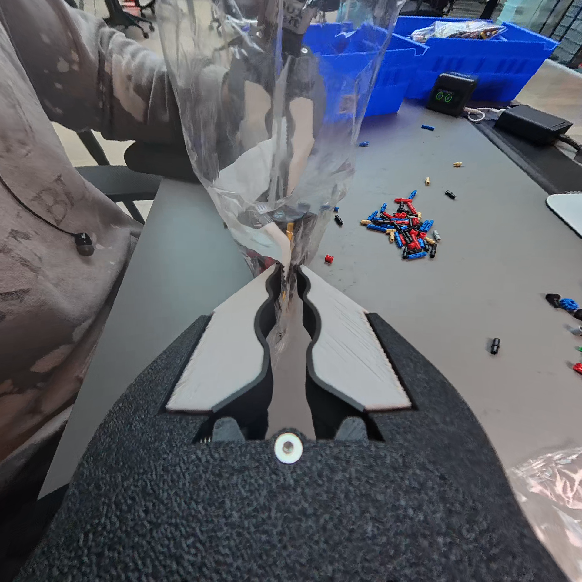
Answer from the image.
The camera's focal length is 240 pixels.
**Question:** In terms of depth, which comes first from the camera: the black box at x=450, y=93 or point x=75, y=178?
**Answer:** point x=75, y=178

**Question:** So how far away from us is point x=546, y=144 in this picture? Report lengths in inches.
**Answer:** around 18.1 in

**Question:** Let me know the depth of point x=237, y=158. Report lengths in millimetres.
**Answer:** around 112 mm

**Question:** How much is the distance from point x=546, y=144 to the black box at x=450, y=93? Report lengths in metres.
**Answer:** around 0.206 m

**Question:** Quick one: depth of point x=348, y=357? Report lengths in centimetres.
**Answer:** around 7.8 cm

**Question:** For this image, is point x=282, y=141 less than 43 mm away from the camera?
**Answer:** nope

